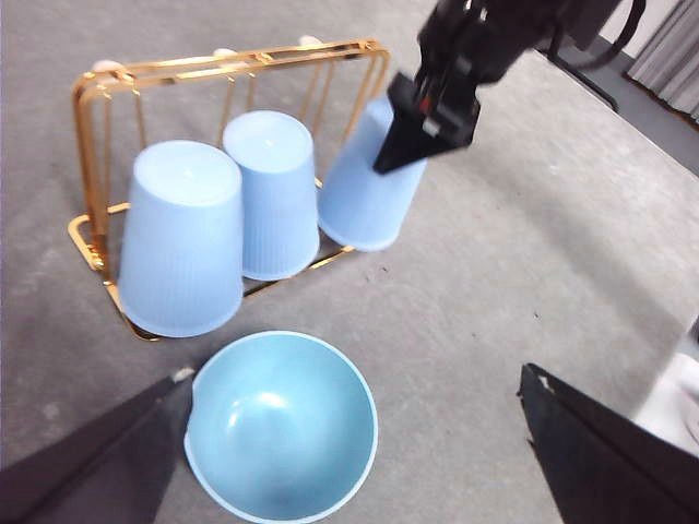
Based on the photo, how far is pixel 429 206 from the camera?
0.57 meters

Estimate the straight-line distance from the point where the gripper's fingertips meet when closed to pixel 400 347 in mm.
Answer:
319

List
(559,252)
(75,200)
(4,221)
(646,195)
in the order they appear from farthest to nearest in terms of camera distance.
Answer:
(646,195), (559,252), (75,200), (4,221)

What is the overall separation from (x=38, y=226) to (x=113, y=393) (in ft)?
0.52

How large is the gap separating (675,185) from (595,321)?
396mm

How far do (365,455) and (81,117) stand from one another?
0.26 metres

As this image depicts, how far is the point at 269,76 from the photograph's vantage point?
0.62 meters

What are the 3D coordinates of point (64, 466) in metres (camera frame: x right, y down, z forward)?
(-0.047, 0.033, 0.080)

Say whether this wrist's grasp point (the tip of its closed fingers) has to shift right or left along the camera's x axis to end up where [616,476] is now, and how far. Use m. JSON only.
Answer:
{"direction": "right", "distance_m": 0.042}

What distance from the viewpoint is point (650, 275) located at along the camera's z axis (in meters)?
0.62

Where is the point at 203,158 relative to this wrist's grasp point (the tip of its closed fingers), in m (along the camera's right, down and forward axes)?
(-0.090, -0.090, 0.165)

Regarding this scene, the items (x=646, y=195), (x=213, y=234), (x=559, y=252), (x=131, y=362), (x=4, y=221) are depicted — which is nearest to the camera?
(x=213, y=234)

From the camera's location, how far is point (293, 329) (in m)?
0.41

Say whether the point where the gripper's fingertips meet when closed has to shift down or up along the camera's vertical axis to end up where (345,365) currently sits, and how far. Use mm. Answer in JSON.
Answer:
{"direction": "down", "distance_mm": 42}

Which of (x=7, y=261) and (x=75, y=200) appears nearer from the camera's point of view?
(x=7, y=261)

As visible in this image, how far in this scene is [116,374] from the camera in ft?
1.14

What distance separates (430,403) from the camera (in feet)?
1.36

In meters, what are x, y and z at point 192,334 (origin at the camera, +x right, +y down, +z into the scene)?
(-0.111, 0.048, 0.334)

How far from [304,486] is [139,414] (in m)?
0.25

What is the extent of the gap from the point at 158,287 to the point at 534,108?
689 mm

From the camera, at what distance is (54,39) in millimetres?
538

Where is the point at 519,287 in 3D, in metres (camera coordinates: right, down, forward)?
(0.173, 0.027, 0.532)

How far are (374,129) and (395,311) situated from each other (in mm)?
179

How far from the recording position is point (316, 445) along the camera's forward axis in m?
0.34

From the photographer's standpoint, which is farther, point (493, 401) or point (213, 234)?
point (493, 401)

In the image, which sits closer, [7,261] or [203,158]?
[203,158]

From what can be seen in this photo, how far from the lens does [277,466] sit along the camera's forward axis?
333 millimetres
